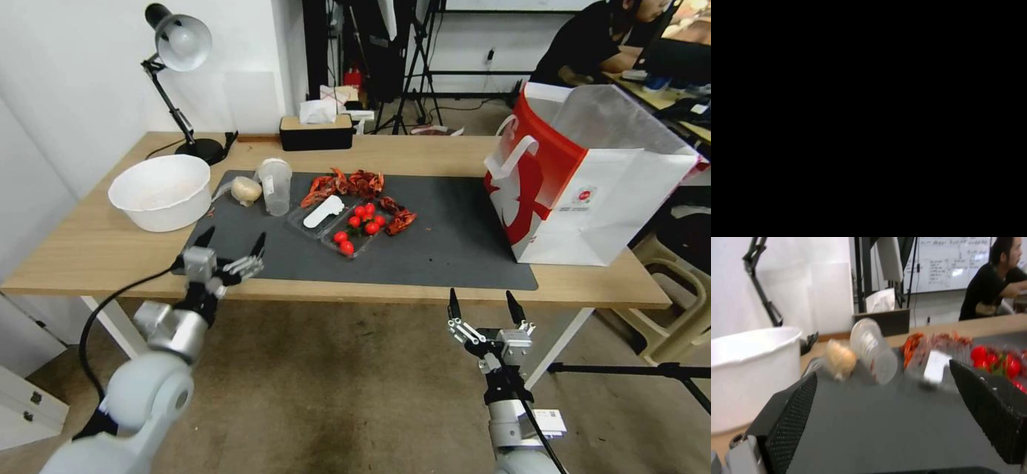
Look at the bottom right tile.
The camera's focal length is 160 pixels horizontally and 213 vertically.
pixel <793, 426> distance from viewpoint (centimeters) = 8.6
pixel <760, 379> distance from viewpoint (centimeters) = 25.4
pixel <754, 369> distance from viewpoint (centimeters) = 24.2
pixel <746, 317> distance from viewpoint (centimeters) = 66.3
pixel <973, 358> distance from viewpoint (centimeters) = 33.4
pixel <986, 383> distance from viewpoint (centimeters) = 8.5
